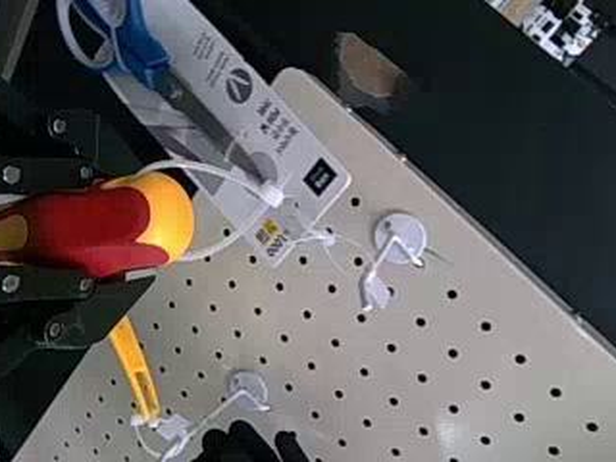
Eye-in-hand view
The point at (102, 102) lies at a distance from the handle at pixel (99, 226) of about 30.2 centimetres.
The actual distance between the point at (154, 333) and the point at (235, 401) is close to 9.7 centimetres.
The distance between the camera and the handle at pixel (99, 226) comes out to 11.7 centimetres.
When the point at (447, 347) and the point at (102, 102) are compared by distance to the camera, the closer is the point at (447, 347).
